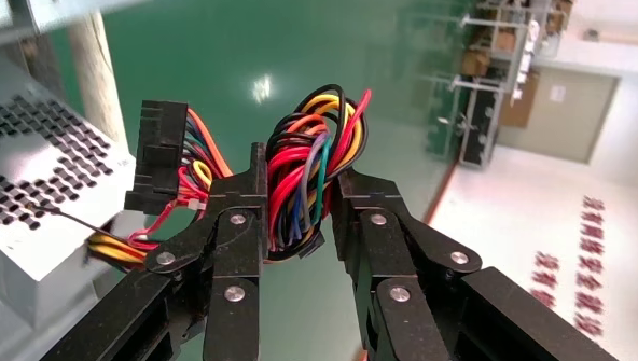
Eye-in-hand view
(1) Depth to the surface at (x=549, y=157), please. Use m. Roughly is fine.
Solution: Along the camera's viewing axis, the surface at (x=549, y=157) is 5.9 m out.
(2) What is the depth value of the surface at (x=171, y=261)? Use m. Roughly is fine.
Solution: The distance from the camera to the surface at (x=171, y=261) is 0.1 m.
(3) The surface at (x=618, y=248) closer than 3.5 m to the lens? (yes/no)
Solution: No.
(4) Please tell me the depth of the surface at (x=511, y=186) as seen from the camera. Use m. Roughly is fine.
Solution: Looking through the camera, the surface at (x=511, y=186) is about 5.7 m away.
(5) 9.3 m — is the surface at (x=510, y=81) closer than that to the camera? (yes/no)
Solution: Yes.
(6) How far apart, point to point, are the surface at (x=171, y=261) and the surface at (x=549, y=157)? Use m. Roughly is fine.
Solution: Between the surface at (x=171, y=261) and the surface at (x=549, y=157), the distance is 6.4 m.
